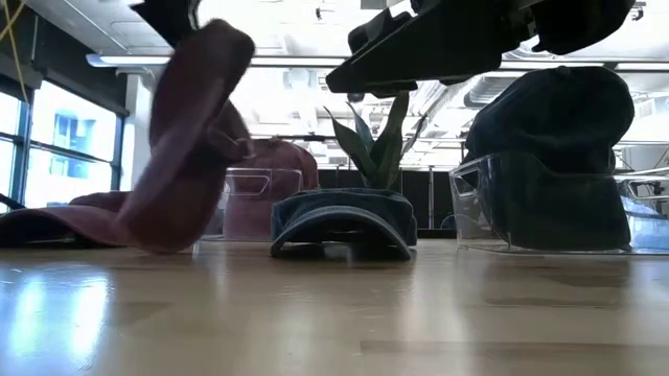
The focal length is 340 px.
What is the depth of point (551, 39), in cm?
17.3
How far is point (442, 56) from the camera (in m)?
0.19
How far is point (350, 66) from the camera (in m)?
0.21
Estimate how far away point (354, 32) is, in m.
0.28
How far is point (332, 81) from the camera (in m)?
0.21
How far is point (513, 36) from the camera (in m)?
0.19
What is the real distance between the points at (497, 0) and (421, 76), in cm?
5.3
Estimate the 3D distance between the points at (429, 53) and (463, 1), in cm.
3.2
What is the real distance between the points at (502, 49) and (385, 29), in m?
0.08
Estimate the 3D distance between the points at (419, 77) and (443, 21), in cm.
3.3
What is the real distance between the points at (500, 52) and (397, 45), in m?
0.06
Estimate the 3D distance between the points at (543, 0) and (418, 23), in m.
0.06
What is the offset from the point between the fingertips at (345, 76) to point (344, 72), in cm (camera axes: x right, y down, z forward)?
0.0, -0.8, 1.6
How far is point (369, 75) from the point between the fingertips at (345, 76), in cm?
2.0
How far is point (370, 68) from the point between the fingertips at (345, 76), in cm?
2.0
